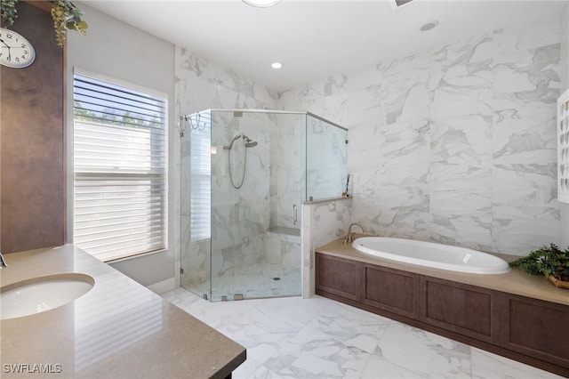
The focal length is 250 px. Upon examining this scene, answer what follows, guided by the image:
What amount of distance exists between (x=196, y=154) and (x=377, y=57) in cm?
251

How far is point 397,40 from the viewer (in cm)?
272

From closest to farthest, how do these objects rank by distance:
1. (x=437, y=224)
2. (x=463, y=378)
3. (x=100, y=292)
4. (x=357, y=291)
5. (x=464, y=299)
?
(x=100, y=292)
(x=463, y=378)
(x=464, y=299)
(x=357, y=291)
(x=437, y=224)

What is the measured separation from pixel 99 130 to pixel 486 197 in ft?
12.7

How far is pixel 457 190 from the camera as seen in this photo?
276 centimetres

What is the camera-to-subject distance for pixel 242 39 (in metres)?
2.69

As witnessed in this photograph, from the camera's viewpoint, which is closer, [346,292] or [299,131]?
[346,292]

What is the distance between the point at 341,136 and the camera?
137 inches

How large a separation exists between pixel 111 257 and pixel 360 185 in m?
2.99

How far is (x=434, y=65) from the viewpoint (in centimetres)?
288

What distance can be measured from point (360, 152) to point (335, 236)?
121cm

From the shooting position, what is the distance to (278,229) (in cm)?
326

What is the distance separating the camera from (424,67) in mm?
2938

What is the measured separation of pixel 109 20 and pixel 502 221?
4.29 m

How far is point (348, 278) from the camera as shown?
252cm

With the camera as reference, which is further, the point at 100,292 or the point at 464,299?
the point at 464,299

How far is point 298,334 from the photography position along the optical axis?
2035 mm

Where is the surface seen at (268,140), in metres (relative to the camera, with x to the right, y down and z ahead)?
(-0.21, -0.62, 3.11)

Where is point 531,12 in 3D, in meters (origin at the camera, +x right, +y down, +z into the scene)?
(2.24, -1.61, 2.25)

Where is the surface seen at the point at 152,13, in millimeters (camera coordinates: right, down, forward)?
(-1201, -1598, 2252)

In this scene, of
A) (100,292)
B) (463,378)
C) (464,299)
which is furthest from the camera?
(464,299)

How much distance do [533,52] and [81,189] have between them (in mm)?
4383

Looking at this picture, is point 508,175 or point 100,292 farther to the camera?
point 508,175
